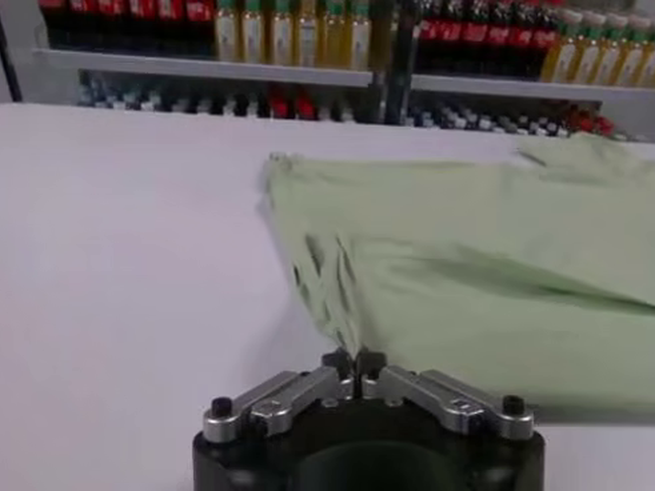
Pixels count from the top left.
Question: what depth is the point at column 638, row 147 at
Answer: 0.652 m

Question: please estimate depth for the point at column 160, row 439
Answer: 0.202 m

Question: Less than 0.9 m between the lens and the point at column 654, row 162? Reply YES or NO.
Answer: YES

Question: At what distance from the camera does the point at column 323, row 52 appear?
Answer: 1.231 m

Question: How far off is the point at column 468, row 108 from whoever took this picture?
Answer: 1.527 m

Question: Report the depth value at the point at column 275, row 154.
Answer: 0.489 m

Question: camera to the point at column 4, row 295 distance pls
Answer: 0.271 m

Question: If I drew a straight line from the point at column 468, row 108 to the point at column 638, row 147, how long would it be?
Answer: 0.934 m

